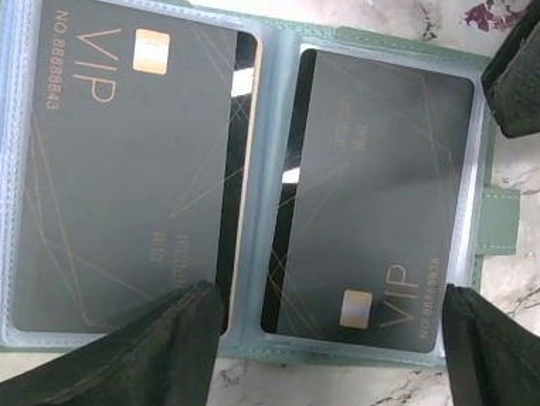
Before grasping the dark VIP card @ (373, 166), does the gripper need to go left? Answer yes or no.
No.

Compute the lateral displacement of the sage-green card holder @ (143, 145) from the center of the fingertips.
4.9 centimetres to the left.

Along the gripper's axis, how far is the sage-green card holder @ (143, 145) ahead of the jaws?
3.0 centimetres.

